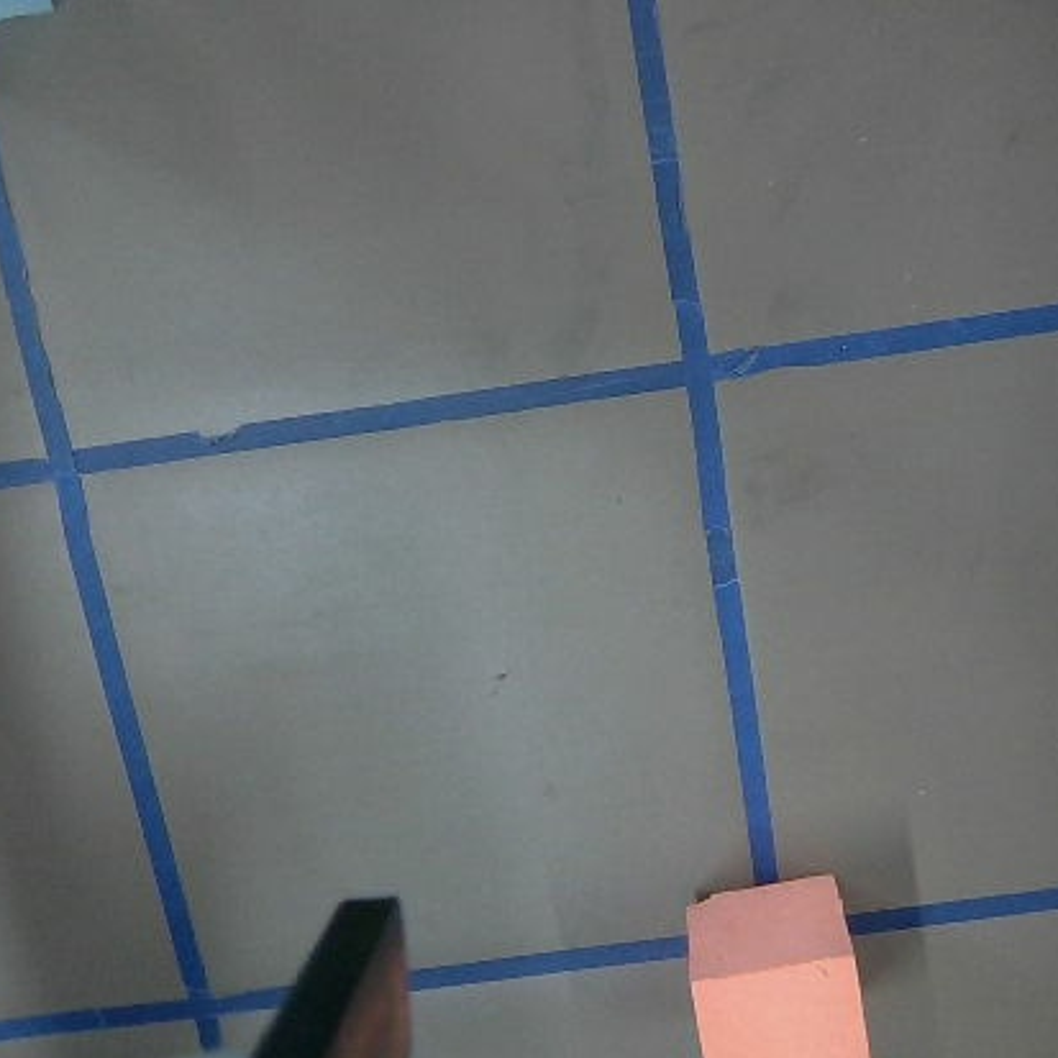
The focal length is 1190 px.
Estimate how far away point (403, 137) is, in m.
0.427
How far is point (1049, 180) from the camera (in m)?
0.429
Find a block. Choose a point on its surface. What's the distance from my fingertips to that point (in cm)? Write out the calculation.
Where the fingertips would meet: at (758, 918), depth ≈ 16.0 cm
Block: at (772, 951), depth ≈ 44.3 cm
Ahead = object depth - fingertip depth = 44.3 - 16.0 = 28.3 cm
Right of the fingertips ≈ 2.6 cm
Down from the fingertips ≈ 11.4 cm
Straight-line distance = √(ahead² + right² + down²) = √(28.3² + 2.6² + 11.4²) = 30.6 cm
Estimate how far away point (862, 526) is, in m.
0.458
